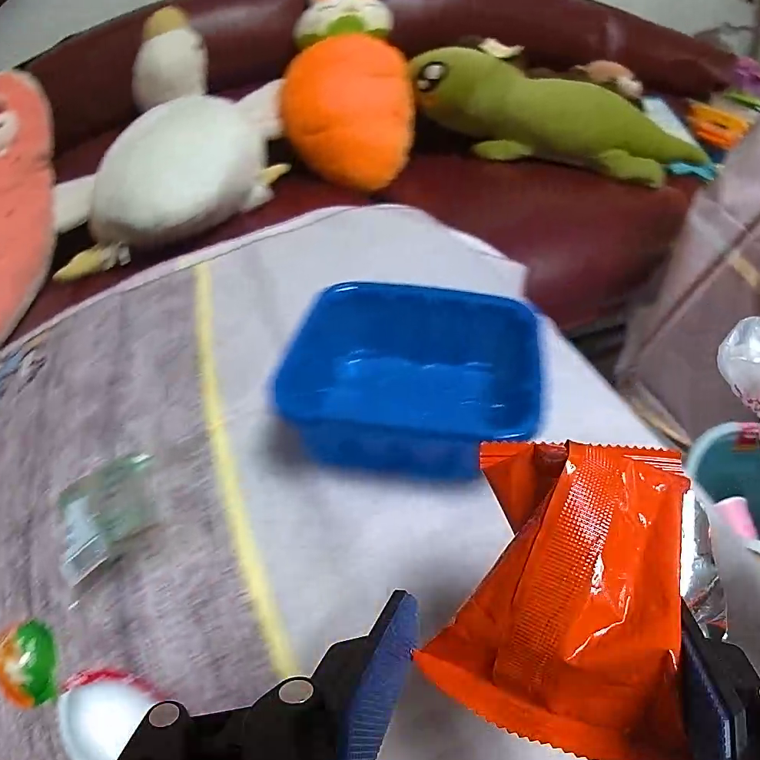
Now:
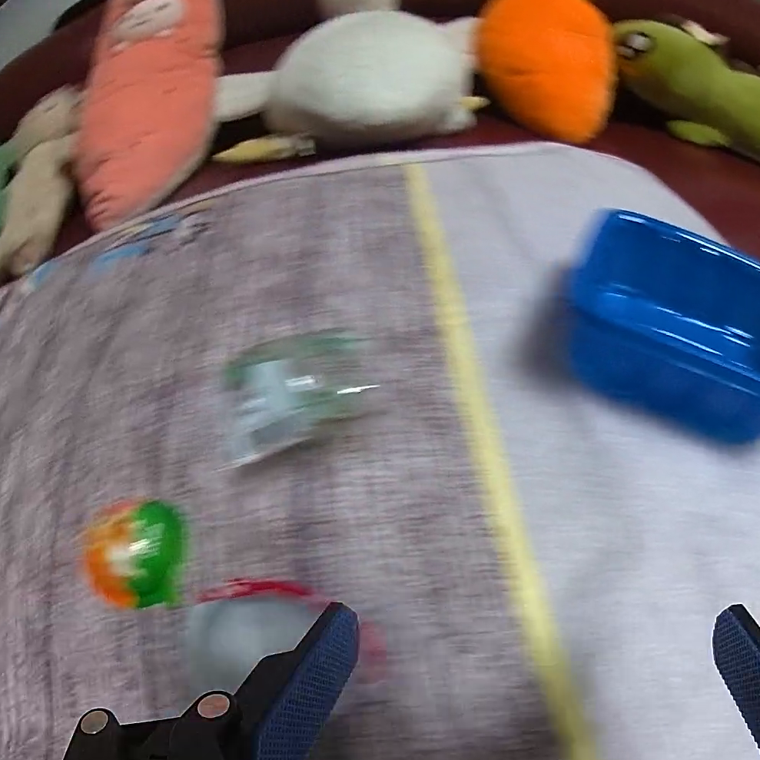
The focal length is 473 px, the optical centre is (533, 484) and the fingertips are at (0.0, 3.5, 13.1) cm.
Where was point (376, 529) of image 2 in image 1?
[171, 618]
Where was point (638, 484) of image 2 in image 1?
[366, 543]
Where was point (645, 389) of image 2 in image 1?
[363, 455]
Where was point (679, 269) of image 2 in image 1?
[406, 322]
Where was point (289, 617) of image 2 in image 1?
[123, 696]
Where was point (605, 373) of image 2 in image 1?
[326, 449]
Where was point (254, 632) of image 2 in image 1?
[105, 710]
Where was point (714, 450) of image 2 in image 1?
[440, 494]
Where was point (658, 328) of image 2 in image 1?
[376, 392]
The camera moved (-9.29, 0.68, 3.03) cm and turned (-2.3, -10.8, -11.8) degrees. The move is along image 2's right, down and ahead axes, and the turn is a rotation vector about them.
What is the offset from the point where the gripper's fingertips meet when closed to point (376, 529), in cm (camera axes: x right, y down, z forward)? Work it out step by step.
Same point in image 1: (171, 618)
Lens distortion: too large to triangulate
Estimated depth ~ 18.7 cm
Right of the camera ~ -6.5 cm
Down from the camera ~ 1.9 cm
From the fingertips = (right, down, depth) - fingertips = (-6.5, 1.9, 18.7) - (0.0, 3.5, 13.1) = (-6.5, -1.6, 5.6) cm
Between the fingers? no
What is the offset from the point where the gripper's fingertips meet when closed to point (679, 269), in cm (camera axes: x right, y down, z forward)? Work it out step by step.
Same point in image 1: (406, 322)
Lens distortion: too large to triangulate
Estimated depth ~ 25.9 cm
Right of the camera ~ 9.0 cm
Down from the camera ~ -13.2 cm
From the fingertips = (right, down, depth) - fingertips = (9.0, -13.2, 25.9) - (0.0, 3.5, 13.1) = (9.0, -16.7, 12.8) cm
Between the fingers? no
